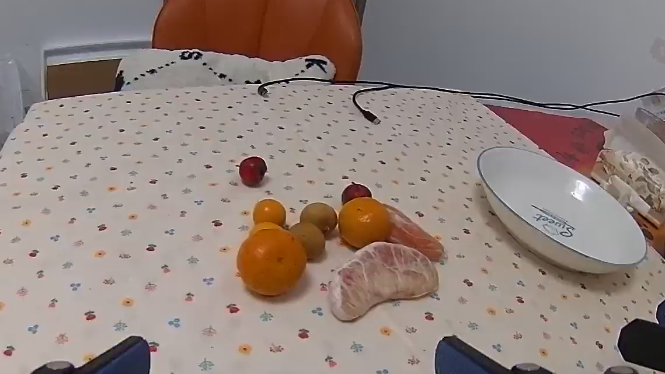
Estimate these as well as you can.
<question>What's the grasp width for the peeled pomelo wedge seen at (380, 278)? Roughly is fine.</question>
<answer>approximately 4 centimeters</answer>
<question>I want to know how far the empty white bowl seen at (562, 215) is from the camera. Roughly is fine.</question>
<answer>approximately 42 centimeters</answer>
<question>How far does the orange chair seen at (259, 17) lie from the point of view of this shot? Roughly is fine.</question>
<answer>approximately 94 centimeters</answer>
